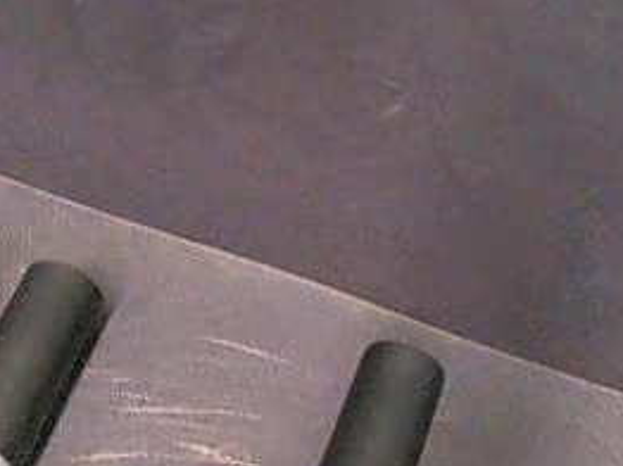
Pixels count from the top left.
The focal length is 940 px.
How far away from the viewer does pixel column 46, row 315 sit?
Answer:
About 20.3 centimeters
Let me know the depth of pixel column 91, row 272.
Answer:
About 23.4 centimeters
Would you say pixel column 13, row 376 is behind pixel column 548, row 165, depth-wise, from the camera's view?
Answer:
No
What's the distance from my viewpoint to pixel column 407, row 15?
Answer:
About 30.6 centimeters
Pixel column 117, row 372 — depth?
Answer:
About 21.5 centimeters
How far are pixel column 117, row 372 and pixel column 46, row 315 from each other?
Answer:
About 2.3 centimeters
